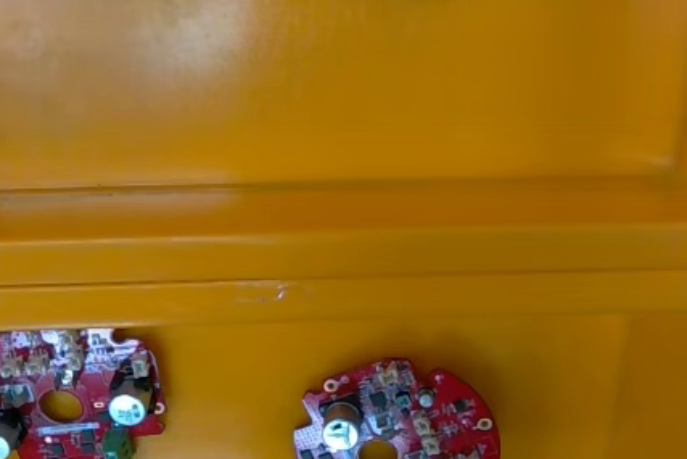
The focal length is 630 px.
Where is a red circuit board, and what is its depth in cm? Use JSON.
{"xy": [452, 445], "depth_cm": 28.1}
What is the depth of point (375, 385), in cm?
27.5
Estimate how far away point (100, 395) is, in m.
0.273
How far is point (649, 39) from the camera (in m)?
0.238
